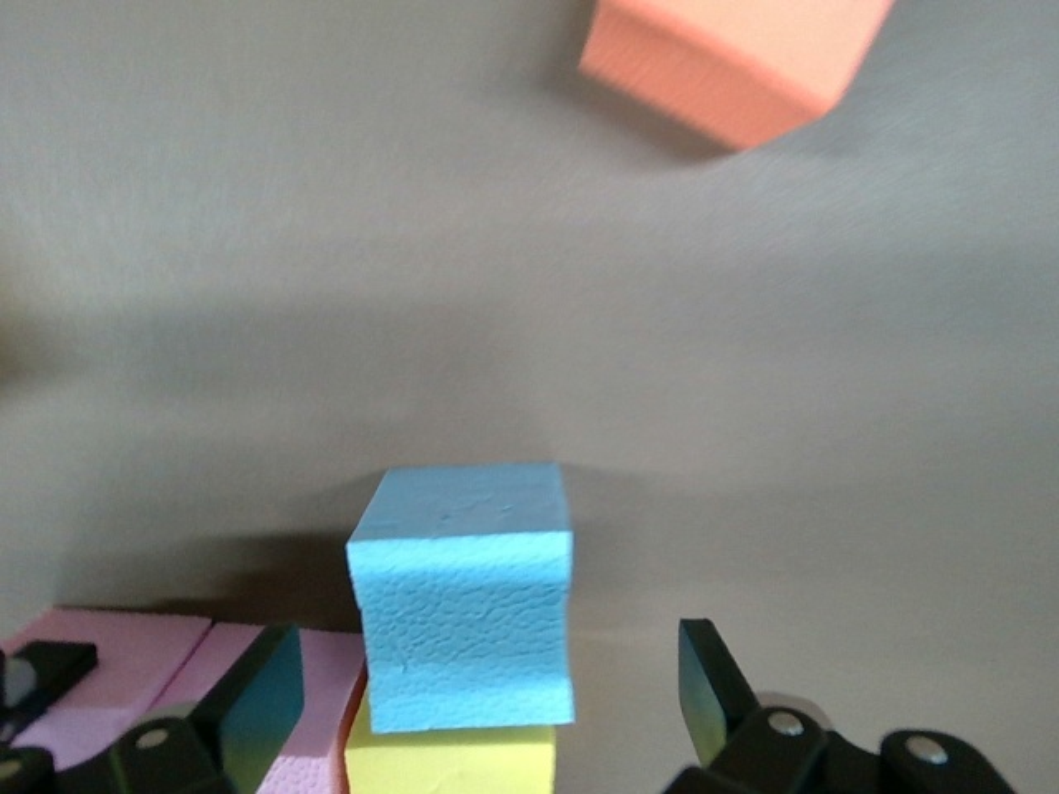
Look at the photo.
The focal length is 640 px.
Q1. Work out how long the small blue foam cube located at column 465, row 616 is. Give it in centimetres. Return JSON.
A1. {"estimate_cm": 8.0}

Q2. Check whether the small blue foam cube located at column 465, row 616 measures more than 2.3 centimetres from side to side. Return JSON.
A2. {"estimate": true}

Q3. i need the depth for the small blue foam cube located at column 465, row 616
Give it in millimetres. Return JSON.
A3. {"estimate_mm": 168}

